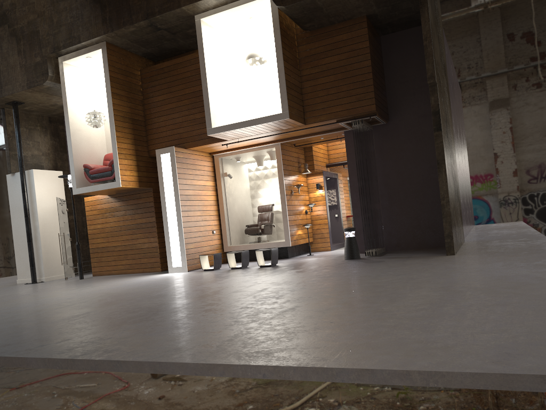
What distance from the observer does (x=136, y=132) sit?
476 inches

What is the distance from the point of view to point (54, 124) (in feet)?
49.6

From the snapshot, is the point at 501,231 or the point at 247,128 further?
the point at 501,231

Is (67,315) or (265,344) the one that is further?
(67,315)

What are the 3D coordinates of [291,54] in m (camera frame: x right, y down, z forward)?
(0.40, -3.75, 10.20)

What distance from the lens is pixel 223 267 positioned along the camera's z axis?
11.7 meters

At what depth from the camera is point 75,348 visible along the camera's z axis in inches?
167

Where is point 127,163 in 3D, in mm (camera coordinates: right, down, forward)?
(-3597, -1607, 11690)

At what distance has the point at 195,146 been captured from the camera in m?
11.8

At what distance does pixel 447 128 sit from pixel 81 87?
9232 millimetres

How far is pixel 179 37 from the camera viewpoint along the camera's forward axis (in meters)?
11.6

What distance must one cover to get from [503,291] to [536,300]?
1.83ft

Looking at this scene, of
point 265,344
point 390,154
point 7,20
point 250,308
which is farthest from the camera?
point 7,20

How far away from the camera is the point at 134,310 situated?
20.0 ft

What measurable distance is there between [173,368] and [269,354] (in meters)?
0.71

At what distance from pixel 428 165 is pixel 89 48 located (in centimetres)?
865

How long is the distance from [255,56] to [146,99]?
3522 millimetres

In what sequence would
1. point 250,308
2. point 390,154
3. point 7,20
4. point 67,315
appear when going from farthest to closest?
point 7,20 > point 390,154 > point 67,315 > point 250,308

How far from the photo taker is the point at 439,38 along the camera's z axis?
10320 millimetres

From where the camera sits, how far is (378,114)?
1013cm

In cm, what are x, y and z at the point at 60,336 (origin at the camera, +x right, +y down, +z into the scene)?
(-221, 111, 490)

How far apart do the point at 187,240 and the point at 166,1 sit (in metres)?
5.42
